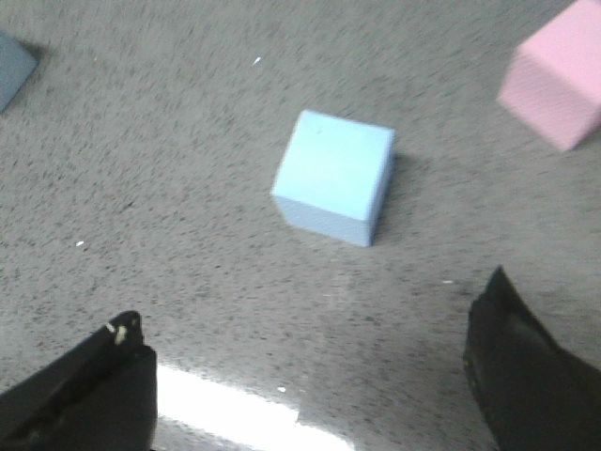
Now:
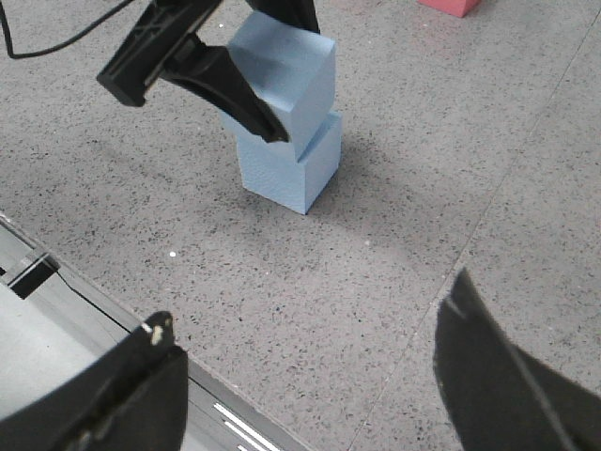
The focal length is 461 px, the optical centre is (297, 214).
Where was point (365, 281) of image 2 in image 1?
[258, 293]
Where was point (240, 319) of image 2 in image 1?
hidden
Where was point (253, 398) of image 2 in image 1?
out of view
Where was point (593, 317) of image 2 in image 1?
[486, 255]
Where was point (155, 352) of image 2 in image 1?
on the gripper
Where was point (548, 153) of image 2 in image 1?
[420, 67]
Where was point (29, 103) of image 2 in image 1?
out of view
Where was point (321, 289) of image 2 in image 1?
[216, 318]
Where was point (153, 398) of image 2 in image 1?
on the gripper
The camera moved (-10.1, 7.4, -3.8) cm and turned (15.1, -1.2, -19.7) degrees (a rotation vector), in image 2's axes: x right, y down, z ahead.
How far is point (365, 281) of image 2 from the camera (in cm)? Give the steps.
In image 1: (258, 293)
Lens distortion: small
Corrected for the turn = (258, 293) rotated by (-15.1, 1.2, 19.7) degrees = (217, 406)
Disparity in x = 217 - 365 = -148 px
Pixels from centre = 217 - 297 = -80 px
Depth = (focal length * move right - pixels from centre * move ahead) / disparity = (461 * (-10.1) - (-80) * (-3.8)) / (-148) = (-4656.1 - 304) / (-148) = -4960.1 / (-148) = 33.5 cm
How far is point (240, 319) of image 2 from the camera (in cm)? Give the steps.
In image 1: hidden, so can't triangulate
Depth ~ 31.7 cm
